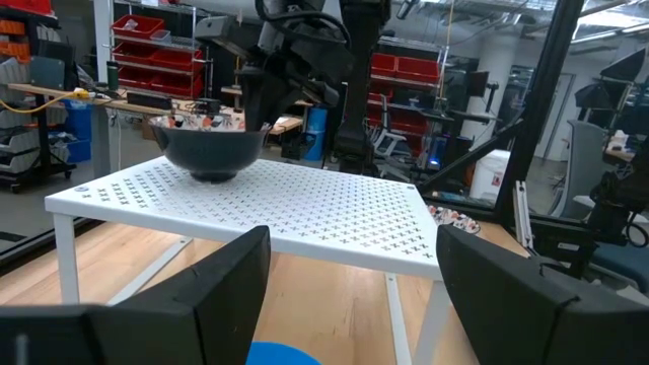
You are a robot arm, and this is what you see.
Would a person carrying the bowl at pixel [213, 153] over to the white perforated board at pixel [346, 218] have to move it toward the right or the left side of the photo?
right
Image-space vertical direction needed to move the white perforated board at pixel [346, 218] onto the bowl at pixel [213, 153]: up or down?
up
